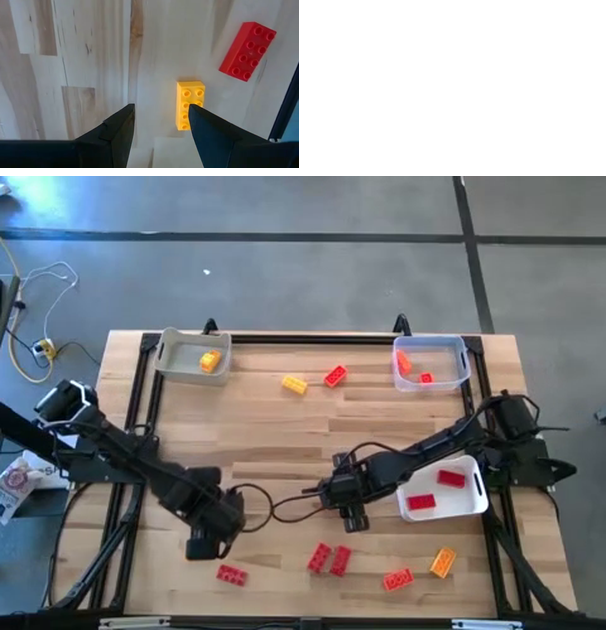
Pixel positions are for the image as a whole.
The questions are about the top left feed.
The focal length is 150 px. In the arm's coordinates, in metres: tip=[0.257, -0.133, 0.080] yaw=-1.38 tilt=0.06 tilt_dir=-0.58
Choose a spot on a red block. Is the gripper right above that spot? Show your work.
Red block: at (247, 52)
Going straight down, the gripper lands at: (155, 78)
Offset right in the image ≈ 0.104 m
Offset up in the image ≈ 0.035 m
Image right, in the arm's axes = (cos(yaw), sin(yaw)) = (cos(-1.38), sin(-1.38)) = (0.190, -0.982)
Image up, in the arm's axes = (-sin(yaw), cos(yaw)) = (0.982, 0.190)
Move = offset right × image right + offset up × image up = 0.104 × (0.190, -0.982) + 0.035 × (0.982, 0.190) = (0.054, -0.095) m
Target = tip + move = (0.257, -0.133) + (0.054, -0.095) = (0.311, -0.228) m
Distance to move = √(0.054² + (-0.095)²) = 0.109 m
Lined up (within 0.02 m)? 0.109 ≥ 0.02, so no
